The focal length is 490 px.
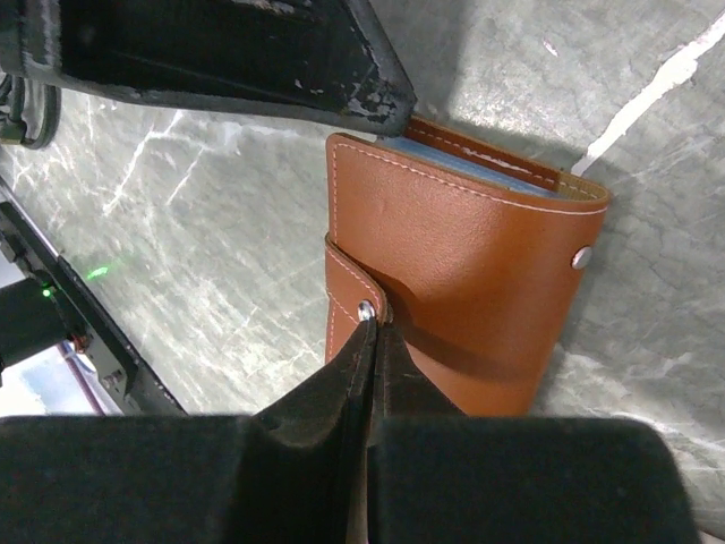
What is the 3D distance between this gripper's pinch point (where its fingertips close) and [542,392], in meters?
0.059

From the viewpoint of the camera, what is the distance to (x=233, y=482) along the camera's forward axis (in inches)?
1.27

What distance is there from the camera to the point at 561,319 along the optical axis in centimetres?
12.4

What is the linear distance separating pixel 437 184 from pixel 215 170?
0.455 feet

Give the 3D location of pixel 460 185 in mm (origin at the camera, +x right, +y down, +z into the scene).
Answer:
(23, -20, 114)

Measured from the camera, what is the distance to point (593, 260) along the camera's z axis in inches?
5.02

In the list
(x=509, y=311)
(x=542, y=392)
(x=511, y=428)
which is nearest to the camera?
(x=511, y=428)

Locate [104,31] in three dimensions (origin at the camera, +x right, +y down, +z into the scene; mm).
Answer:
(-52, -49, 102)

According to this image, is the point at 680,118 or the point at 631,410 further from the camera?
the point at 631,410

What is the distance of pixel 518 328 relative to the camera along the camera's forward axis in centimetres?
12.3

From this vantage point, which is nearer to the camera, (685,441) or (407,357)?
(407,357)

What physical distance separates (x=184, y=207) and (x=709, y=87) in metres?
0.231

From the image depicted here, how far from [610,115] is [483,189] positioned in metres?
0.035

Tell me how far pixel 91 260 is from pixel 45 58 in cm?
33.0

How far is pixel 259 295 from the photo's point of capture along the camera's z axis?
246 mm

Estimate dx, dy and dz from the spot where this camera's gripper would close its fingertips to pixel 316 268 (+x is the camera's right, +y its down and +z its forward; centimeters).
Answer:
(-2.4, -2.0, 5.8)

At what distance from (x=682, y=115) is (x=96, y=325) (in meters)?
0.435

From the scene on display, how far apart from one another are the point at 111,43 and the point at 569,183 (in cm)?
10.8

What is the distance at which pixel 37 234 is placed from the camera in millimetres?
446

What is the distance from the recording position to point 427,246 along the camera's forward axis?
12.7 centimetres

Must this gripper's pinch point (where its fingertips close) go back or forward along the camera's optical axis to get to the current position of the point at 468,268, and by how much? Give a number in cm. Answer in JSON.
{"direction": "back", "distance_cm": 2.8}

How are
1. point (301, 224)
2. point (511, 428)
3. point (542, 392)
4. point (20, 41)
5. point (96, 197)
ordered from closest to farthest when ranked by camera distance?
point (511, 428), point (20, 41), point (542, 392), point (301, 224), point (96, 197)

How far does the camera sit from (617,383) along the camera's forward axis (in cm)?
13.8

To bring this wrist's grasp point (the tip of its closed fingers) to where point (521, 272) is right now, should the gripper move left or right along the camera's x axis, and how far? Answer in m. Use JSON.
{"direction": "right", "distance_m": 0.033}

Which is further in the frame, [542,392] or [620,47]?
[542,392]

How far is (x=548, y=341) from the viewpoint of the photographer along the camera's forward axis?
0.415ft

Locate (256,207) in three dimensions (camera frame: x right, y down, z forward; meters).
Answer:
(-0.046, -0.028, 0.217)
